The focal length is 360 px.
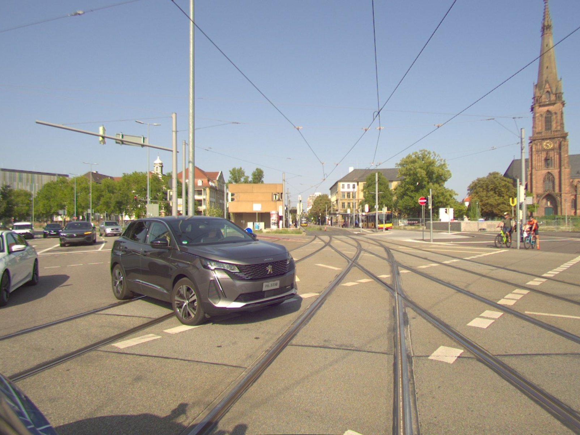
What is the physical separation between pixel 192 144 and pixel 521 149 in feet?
75.1

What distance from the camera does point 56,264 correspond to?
15.4 meters

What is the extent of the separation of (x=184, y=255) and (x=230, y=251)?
662mm

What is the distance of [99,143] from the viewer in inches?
719

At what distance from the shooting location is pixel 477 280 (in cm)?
875

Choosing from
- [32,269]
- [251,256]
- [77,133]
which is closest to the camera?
[251,256]

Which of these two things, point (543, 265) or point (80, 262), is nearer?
point (543, 265)

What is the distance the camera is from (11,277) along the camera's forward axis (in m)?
7.65

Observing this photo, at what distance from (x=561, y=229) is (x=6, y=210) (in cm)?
7050

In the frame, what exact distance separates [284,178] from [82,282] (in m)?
34.7

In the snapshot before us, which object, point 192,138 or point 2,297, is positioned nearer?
point 2,297

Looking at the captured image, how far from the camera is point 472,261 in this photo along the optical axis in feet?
42.8

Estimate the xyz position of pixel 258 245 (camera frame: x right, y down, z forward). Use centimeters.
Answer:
(-54, 47, 623)

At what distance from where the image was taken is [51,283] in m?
10.1

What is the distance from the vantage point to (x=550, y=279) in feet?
29.2

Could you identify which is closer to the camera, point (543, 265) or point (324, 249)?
point (543, 265)

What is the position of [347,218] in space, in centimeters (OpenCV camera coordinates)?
(1098, 16, 6858)

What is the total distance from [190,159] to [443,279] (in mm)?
9016

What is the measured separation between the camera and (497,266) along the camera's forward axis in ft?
38.5

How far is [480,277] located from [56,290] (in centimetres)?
1052

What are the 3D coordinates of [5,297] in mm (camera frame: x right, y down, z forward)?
(-5565, 1517, 7263)

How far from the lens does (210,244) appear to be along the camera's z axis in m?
5.87

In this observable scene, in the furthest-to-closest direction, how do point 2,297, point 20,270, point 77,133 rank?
1. point 77,133
2. point 20,270
3. point 2,297
